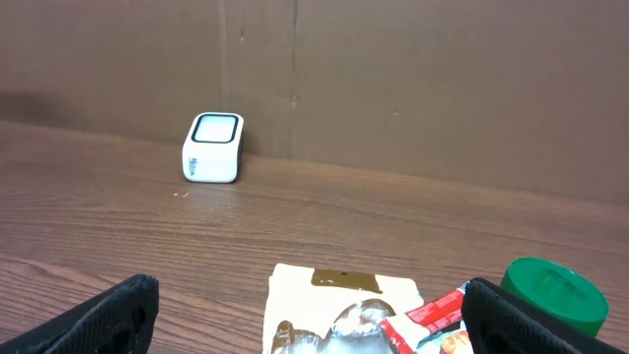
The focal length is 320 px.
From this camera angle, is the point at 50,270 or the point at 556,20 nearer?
the point at 50,270

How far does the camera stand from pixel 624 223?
0.494 metres

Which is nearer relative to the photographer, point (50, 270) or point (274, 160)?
point (50, 270)

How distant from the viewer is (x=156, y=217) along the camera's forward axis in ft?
1.436

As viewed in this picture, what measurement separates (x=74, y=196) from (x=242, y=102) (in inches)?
12.67

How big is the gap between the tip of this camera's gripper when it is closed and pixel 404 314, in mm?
226

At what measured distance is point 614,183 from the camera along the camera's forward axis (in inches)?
21.13

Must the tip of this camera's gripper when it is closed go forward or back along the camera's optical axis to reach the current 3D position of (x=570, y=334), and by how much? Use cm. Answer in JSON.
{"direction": "back", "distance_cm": 3.4}

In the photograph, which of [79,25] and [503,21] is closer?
[503,21]

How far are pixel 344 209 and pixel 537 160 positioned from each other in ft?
1.169

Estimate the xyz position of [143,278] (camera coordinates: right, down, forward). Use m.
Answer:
(-0.047, 0.029, 0.090)

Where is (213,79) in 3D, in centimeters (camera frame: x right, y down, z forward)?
(-19.2, -19.0, 62.5)

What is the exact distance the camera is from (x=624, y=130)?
0.502 meters

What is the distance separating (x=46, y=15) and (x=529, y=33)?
90.8 cm

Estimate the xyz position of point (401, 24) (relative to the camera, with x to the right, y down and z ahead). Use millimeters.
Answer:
(145, -244, 511)

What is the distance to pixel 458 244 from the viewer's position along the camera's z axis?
0.423 metres

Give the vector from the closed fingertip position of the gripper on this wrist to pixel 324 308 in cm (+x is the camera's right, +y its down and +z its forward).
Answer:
(1.2, 8.3, 18.9)

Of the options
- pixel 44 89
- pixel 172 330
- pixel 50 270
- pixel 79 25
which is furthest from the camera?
pixel 44 89

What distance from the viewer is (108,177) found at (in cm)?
53.6

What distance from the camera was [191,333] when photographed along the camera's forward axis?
0.924ft

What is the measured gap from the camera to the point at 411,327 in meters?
0.268

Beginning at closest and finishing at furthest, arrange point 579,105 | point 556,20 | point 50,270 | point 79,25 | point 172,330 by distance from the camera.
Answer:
point 172,330 < point 50,270 < point 556,20 < point 579,105 < point 79,25

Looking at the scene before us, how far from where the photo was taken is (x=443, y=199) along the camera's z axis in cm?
53.5

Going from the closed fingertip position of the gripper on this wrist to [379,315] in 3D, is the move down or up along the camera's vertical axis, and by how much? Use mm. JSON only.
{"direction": "down", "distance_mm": 87}

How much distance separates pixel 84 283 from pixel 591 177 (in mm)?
754

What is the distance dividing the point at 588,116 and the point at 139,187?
28.74 inches

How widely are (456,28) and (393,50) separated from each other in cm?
9.9
